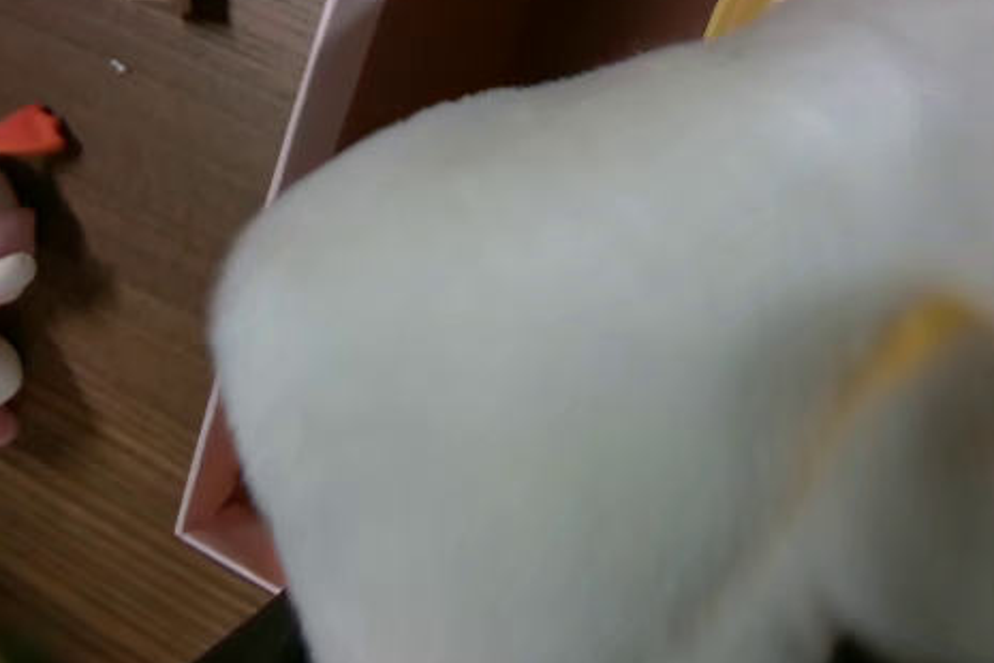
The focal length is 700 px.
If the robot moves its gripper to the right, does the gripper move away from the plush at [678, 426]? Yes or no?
no
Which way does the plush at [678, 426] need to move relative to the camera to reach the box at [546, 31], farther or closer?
farther
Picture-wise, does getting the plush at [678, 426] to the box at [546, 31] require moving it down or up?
up
